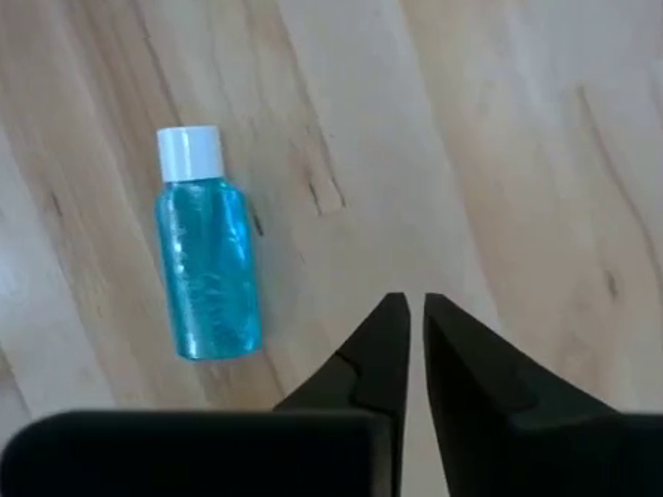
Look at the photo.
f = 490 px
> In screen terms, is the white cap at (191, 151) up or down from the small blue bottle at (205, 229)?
up
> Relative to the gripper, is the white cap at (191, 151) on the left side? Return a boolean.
True
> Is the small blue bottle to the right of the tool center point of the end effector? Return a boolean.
False
